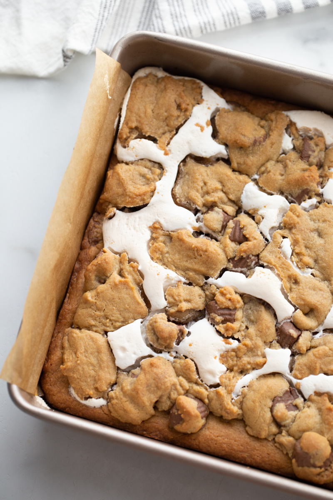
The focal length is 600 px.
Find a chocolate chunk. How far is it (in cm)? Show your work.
Position in the image: (177, 415)
Endpoints: (168, 418), (205, 404)
Span in pixels = sqrt((205 - 168)**2 + (418 - 404)**2) = 40 px
Physical span ~ 2.5 cm
Depth = focal length * physical span / span in pixels = 600 * 2.5 / 40 = 37.5 cm
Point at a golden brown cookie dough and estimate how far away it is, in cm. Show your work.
Position in the image: (159, 108)
Endpoints: (119, 138), (195, 80)
Span in pixels = sqrt((195 - 119)**2 + (138 - 80)**2) = 96 px
Physical span ~ 6.8 cm
Depth = focal length * physical span / span in pixels = 600 * 6.8 / 96 = 42.5 cm
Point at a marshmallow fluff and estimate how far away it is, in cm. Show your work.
Position in the image: (258, 289)
Endpoints: (209, 279), (293, 308)
Span in pixels = sqrt((293 - 209)**2 + (308 - 279)**2) = 89 px
Physical span ~ 5.8 cm
Depth = focal length * physical span / span in pixels = 600 * 5.8 / 89 = 39.1 cm
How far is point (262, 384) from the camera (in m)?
0.381
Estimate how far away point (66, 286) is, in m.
0.417
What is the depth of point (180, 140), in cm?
41.6
